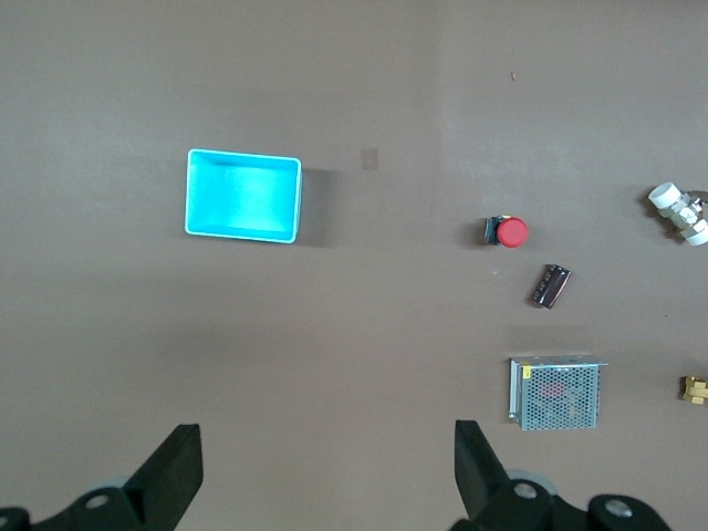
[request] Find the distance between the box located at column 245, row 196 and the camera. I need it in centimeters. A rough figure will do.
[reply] 61
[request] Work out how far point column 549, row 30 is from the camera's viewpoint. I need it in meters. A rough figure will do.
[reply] 0.58
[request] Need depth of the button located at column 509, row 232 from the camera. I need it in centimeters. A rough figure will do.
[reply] 54
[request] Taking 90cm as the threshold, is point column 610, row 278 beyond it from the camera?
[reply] no
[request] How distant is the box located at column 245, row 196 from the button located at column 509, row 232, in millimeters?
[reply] 365
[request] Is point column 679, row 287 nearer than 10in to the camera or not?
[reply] no
